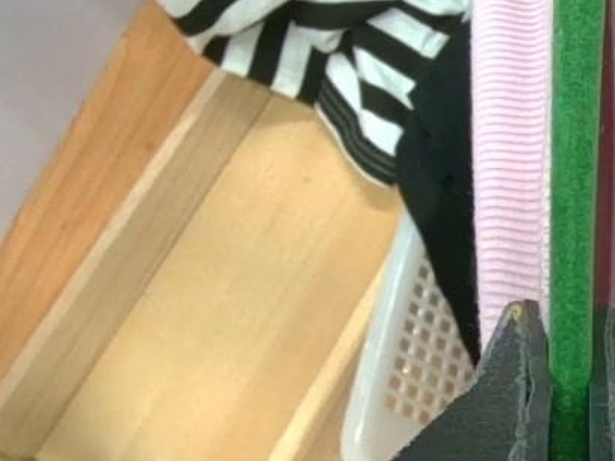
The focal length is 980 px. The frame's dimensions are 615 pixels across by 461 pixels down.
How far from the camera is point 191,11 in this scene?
2.201 ft

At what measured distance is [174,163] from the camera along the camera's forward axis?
75.0cm

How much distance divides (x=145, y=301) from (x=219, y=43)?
19.5 centimetres

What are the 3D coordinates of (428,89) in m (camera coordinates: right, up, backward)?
(0.070, 0.081, -0.568)

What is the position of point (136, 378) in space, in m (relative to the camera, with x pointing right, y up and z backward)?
(-0.111, -0.102, -0.733)

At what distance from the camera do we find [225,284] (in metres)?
0.73

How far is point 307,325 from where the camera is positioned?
26.59 inches

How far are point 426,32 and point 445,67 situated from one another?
0.10 meters

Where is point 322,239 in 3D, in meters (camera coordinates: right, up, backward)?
(0.013, -0.006, -0.699)

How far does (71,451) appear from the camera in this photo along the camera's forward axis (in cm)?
73.5

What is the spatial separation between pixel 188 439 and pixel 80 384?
0.352 feet

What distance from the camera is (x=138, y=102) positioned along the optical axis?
2.850ft

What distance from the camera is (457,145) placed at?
541mm

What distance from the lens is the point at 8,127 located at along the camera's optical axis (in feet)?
2.84

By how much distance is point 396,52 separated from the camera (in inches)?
26.29
